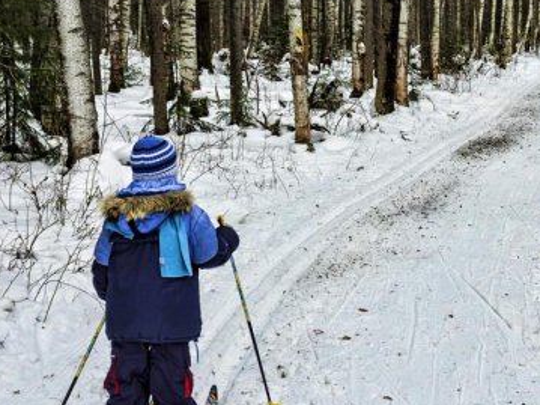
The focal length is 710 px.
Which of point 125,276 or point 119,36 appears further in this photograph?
point 119,36

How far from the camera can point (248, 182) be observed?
10.3m

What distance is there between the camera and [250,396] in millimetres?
4625

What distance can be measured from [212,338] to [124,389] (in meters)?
1.55

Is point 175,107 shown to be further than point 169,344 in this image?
Yes

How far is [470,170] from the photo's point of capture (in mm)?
10940

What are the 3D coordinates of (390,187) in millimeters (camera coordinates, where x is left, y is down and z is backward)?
(-1754, -221, -10119)

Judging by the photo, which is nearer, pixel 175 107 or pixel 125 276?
pixel 125 276

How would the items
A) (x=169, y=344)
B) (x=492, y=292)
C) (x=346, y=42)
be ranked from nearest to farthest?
(x=169, y=344) → (x=492, y=292) → (x=346, y=42)

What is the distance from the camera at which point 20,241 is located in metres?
7.32

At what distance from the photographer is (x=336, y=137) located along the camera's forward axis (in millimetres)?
13336

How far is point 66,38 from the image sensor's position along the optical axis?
9.74m

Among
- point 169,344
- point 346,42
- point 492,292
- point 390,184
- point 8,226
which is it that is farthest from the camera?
point 346,42

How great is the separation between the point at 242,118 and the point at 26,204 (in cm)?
609

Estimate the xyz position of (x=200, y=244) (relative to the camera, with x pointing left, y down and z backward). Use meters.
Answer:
(0.37, 0.23, -4.01)

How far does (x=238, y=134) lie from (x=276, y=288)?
6988mm

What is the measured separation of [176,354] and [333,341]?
1.70 m

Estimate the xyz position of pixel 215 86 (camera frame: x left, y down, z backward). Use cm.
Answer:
(125, -280, -1748)

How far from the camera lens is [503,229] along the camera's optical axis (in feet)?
25.7

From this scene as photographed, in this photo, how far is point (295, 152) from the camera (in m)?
12.3

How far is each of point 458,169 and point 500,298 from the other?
17.9 feet

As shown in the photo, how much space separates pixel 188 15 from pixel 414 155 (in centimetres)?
535

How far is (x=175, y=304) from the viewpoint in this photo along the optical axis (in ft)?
13.0
